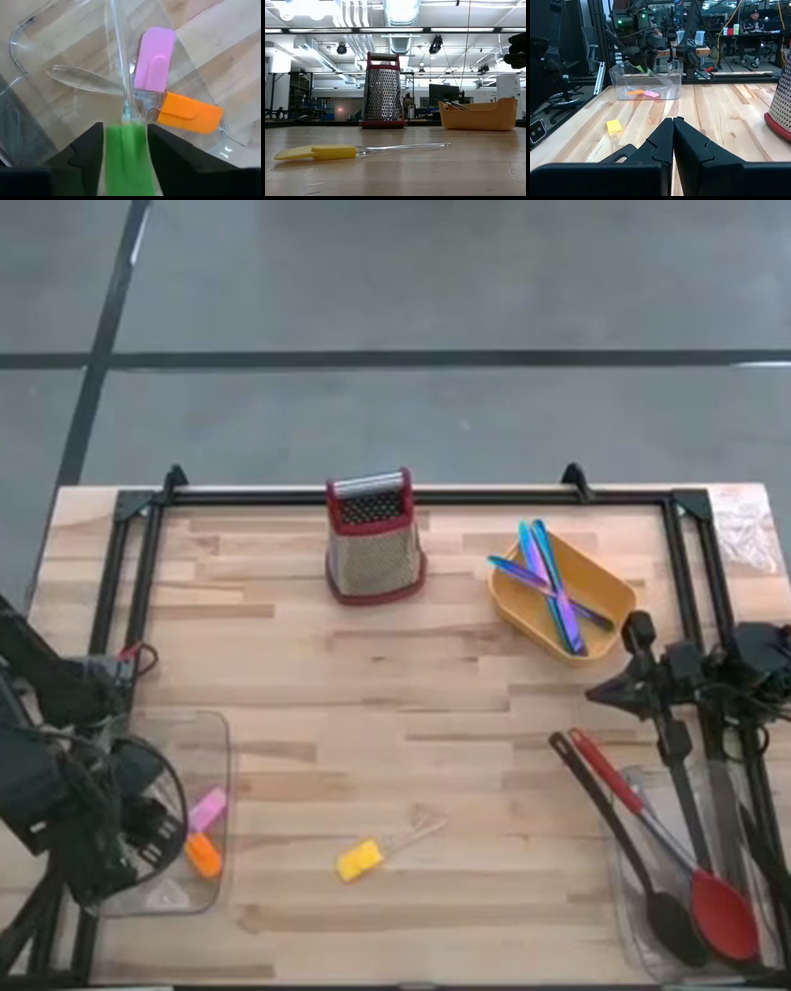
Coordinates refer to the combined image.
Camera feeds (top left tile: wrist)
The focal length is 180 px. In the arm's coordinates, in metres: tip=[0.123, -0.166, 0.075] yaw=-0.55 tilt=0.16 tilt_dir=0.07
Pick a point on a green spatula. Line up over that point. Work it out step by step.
Green spatula: pixel (127, 155)
Where the gripper would land: (125, 129)
Gap right in the picture ≈ -0.001 m
Gap up in the picture ≈ -0.011 m
Picture right, in the arm's axes = (cos(yaw), sin(yaw)) = (cos(-0.55), sin(-0.55)) = (0.853, -0.523)
Picture up, in the arm's axes = (-sin(yaw), cos(yaw)) = (0.523, 0.853)
Move = gap right · picture right + gap up · picture up = -0.001 · (0.853, -0.523) + (-0.011) · (0.523, 0.853) = (-0.007, -0.009) m
New position = tip + move = (0.123, -0.166) + (-0.007, -0.009) = (0.116, -0.175) m
Distance to move = √((-0.007)² + (-0.009)²) = 0.011 m
Lined up to begin with (within 0.02 m)? 0.011 < 0.02, so yes
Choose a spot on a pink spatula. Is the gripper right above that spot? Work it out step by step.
Pink spatula: pixel (154, 59)
Where the gripper would land: (125, 129)
Gap right in the picture ≈ 0.043 m
Gap up in the picture ≈ 0.039 m
Picture right, in the arm's axes = (cos(yaw), sin(yaw)) = (cos(-0.55), sin(-0.55)) = (0.853, -0.523)
Picture up, in the arm's axes = (-sin(yaw), cos(yaw)) = (0.523, 0.853)
Move = gap right · picture right + gap up · picture up = 0.043 · (0.853, -0.523) + 0.039 · (0.523, 0.853) = (0.057, 0.011) m
New position = tip + move = (0.123, -0.166) + (0.057, 0.011) = (0.180, -0.155) m
Distance to move = √(0.057² + 0.011²) = 0.058 m
Lined up (within 0.02 m)? 0.058 ≥ 0.02, so no
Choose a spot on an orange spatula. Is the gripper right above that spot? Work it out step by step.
Orange spatula: pixel (190, 110)
Where the gripper would land: (125, 129)
Gap right in the picture ≈ 0.081 m
Gap up in the picture ≈ -0.011 m (measured parallel to the ground, though from here the point appears above the landing spot)
Picture right, in the arm's axes = (cos(yaw), sin(yaw)) = (cos(-0.55), sin(-0.55)) = (0.853, -0.523)
Picture up, in the arm's axes = (-sin(yaw), cos(yaw)) = (0.523, 0.853)
Move = gap right · picture right + gap up · picture up = 0.081 · (0.853, -0.523) + (-0.011) · (0.523, 0.853) = (0.063, -0.052) m
New position = tip + move = (0.123, -0.166) + (0.063, -0.052) = (0.186, -0.218) m
Distance to move = √(0.063² + (-0.052)²) = 0.082 m
Lined up (within 0.02 m)? 0.082 ≥ 0.02, so no
